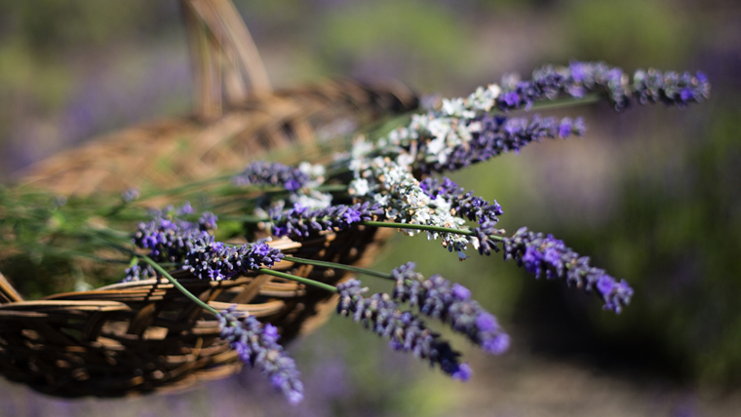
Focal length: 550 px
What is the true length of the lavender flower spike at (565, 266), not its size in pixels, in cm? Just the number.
4.3

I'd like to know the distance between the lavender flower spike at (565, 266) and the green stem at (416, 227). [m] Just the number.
0.049

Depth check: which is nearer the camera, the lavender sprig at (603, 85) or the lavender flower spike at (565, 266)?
lavender flower spike

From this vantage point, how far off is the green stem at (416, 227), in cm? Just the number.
18.5

